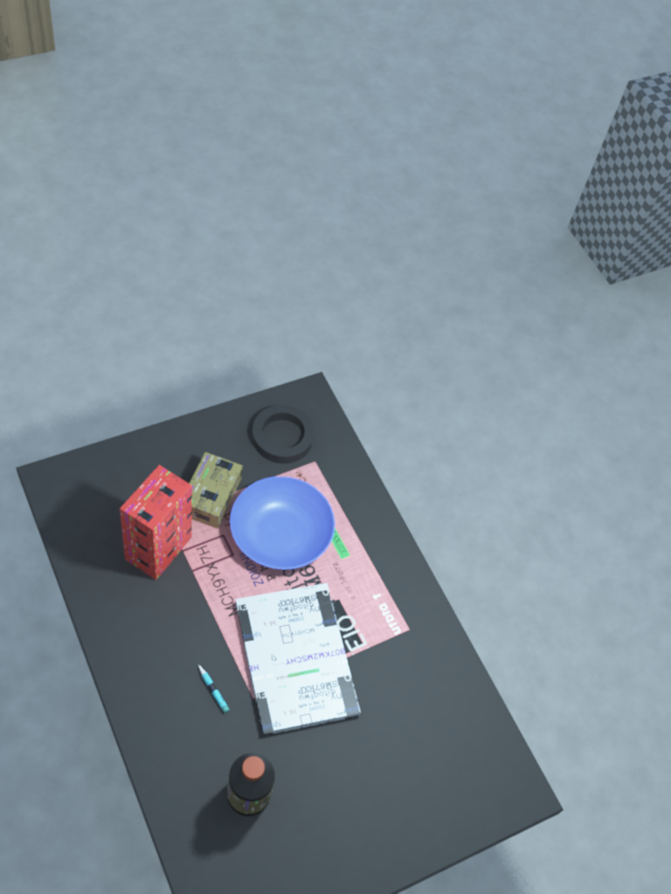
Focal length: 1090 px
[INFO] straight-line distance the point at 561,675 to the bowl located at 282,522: 0.93 meters
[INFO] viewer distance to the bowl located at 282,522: 1.86 meters
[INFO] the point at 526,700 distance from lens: 2.41 meters
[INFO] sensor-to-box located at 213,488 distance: 1.83 meters
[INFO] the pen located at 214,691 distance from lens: 1.68 meters
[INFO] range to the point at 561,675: 2.46 meters
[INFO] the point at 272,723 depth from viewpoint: 1.66 meters
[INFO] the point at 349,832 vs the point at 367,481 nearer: The point at 349,832
